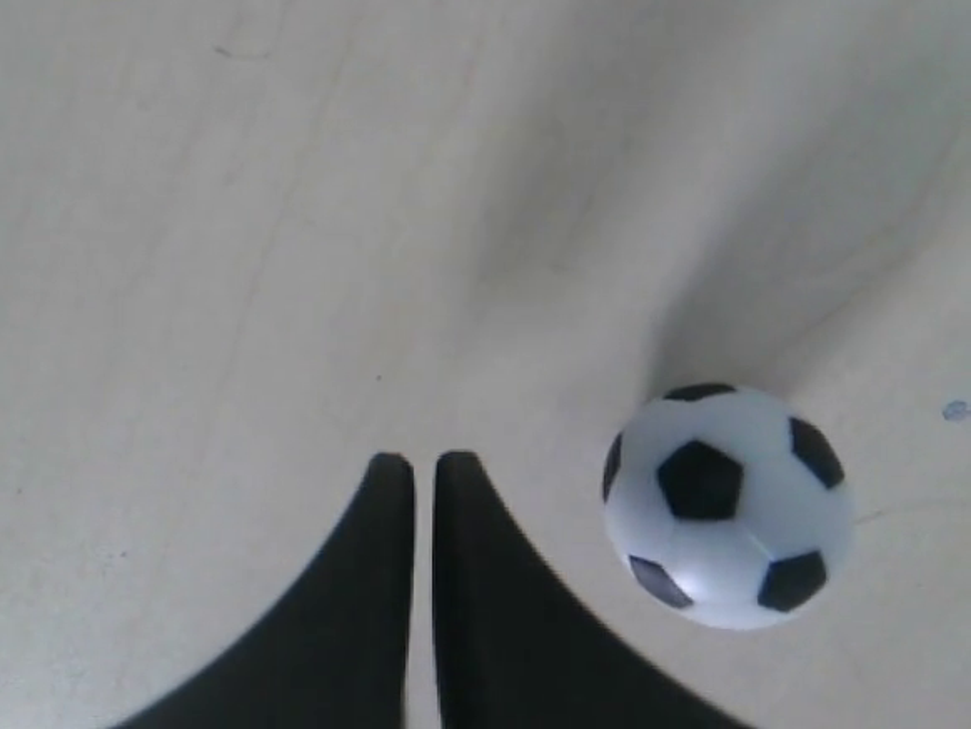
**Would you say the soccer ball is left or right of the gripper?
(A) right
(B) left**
A

